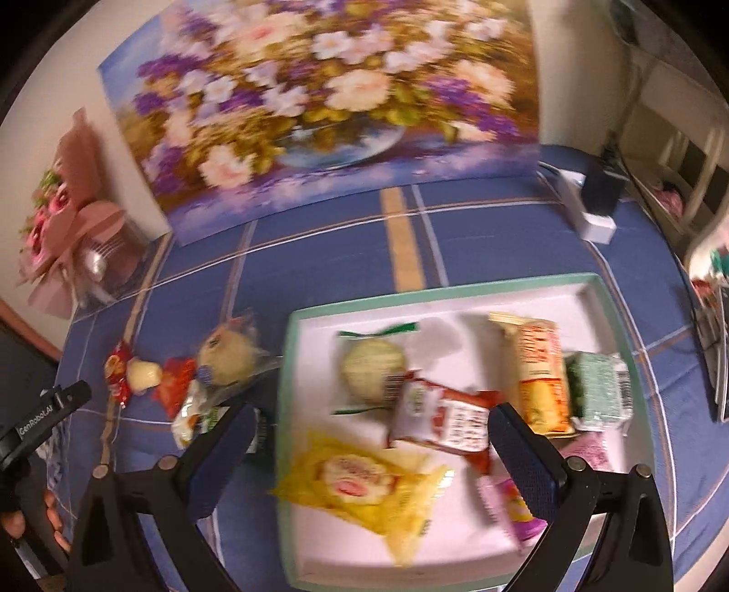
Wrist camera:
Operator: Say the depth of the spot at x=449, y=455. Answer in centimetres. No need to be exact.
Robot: Close to 19 centimetres.
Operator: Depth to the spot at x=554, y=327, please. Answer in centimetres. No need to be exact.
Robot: That's 18 centimetres.
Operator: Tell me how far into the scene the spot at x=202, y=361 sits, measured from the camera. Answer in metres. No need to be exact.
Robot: Estimated at 0.21 metres.
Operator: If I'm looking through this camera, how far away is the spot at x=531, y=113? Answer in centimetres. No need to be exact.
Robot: That's 25 centimetres.
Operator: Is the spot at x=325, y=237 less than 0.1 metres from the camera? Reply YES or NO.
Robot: NO
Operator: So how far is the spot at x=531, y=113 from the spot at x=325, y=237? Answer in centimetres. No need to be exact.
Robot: 33 centimetres or so.
